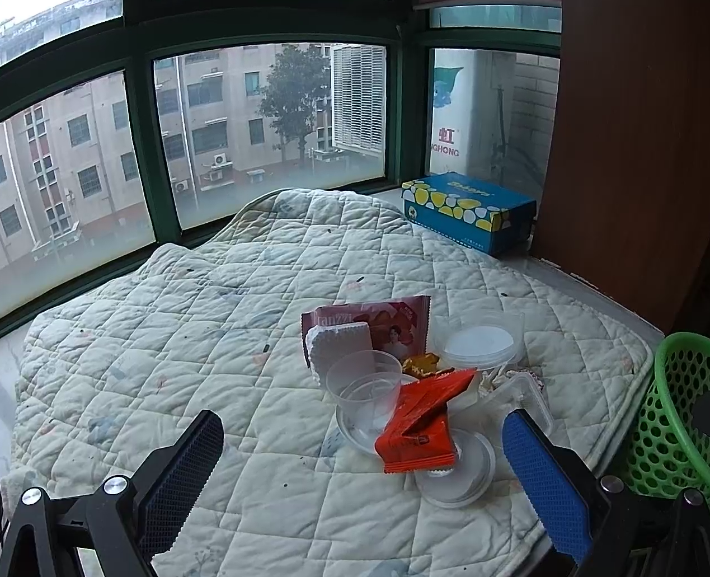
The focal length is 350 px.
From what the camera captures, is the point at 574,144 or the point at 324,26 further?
the point at 324,26

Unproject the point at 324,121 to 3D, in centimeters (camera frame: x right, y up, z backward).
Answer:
(-7.4, 40.2, -75.7)

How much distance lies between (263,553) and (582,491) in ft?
0.790

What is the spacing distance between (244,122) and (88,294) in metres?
0.470

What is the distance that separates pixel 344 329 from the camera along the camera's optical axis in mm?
329

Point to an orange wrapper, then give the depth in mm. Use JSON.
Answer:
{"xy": [422, 423], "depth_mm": 239}

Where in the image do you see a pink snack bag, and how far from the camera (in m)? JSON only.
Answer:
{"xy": [389, 322], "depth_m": 0.353}

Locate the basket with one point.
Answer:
(688,428)

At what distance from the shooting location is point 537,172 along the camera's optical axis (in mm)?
1118

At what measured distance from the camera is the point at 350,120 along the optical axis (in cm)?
79.4

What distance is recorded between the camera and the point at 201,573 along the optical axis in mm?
175

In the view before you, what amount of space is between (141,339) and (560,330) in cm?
57.1

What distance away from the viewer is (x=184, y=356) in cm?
38.4

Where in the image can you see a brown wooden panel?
(640, 132)

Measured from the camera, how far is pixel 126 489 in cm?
5.9

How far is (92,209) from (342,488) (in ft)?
2.195

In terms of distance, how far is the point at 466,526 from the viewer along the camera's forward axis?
209 mm

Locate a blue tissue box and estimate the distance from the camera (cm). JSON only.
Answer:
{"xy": [467, 210], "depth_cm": 55.7}

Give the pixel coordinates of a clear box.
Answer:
(526, 392)

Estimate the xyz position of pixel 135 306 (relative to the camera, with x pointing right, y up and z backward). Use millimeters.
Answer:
(-355, -22, -476)

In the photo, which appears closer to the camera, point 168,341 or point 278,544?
point 278,544

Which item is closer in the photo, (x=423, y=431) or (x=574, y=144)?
(x=423, y=431)

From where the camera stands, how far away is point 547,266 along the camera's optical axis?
0.547 metres
